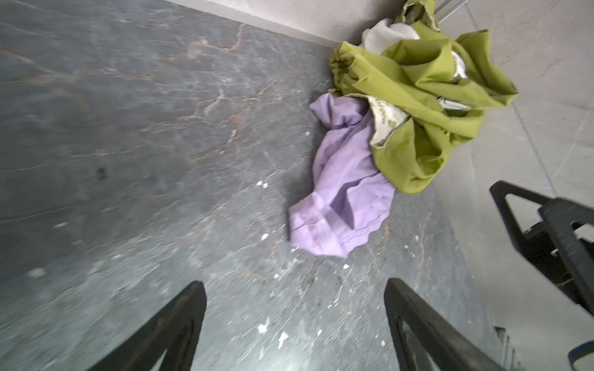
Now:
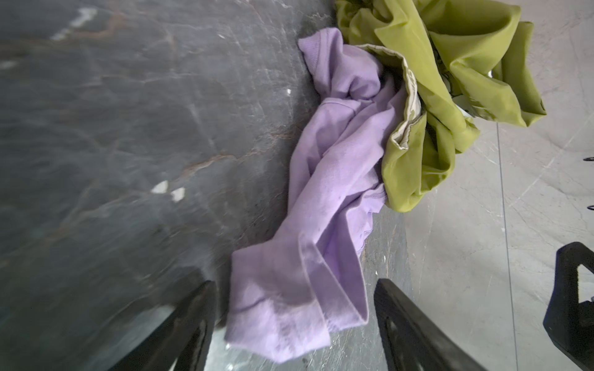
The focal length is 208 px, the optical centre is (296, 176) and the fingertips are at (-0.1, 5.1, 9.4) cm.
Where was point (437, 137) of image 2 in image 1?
[427, 133]
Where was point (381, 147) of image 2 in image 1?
[366, 150]
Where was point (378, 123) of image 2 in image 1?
[359, 137]
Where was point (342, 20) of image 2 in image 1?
[337, 80]
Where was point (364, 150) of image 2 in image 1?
[349, 153]
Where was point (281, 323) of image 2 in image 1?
[313, 235]
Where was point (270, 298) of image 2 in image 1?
[306, 223]
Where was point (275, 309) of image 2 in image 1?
[309, 229]
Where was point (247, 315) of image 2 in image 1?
[297, 231]
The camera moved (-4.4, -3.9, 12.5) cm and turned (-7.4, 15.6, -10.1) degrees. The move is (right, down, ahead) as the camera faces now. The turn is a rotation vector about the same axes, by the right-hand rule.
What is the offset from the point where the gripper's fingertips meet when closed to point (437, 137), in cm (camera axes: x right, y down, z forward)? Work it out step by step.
Same point in image 1: (427, 133)
Lens distortion: small
With the camera's turn undone = (427, 133) rotated by (7.4, -15.6, 10.1) degrees = (367, 128)
Shift in x = 367 − 437 = -70 px
Pixels from centre = 367 − 296 = 71 px
Depth = (focal length × move right − pixels from centre × move ahead) ÷ shift = (208 × (-4.4) − 71 × 12.5) ÷ (-70) = (-915.2 − 887.5) ÷ (-70) = -1802.7 ÷ (-70) = 25.8 cm
Right of the camera ≈ 17.5 cm
Down from the camera ≈ -4.5 cm
From the fingertips = (right, down, depth) − fingertips = (17.5, -4.5, 25.8) − (-0.1, 5.1, 9.4) = (17.6, -9.6, 16.4) cm
Is that point where the fingertips would close? no
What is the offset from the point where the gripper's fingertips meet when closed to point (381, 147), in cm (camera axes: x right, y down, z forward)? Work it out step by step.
Same point in image 1: (366, 150)
Lens distortion: small
With the camera's turn undone = (366, 150) rotated by (7.4, -15.6, 10.1) degrees = (314, 132)
Shift in x = 314 − 381 = -67 px
Pixels from centre = 314 − 296 = 18 px
Depth = (focal length × move right − pixels from centre × move ahead) ÷ shift = (208 × (-4.4) − 18 × 12.5) ÷ (-67) = (-915.2 − 225) ÷ (-67) = -1140.2 ÷ (-67) = 17.0 cm
Right of the camera ≈ 6.9 cm
Down from the camera ≈ -2.2 cm
From the fingertips = (right, down, depth) − fingertips = (6.9, -2.2, 17.0) − (-0.1, 5.1, 9.4) = (7.0, -7.3, 7.6) cm
Is that point where the fingertips would close? no
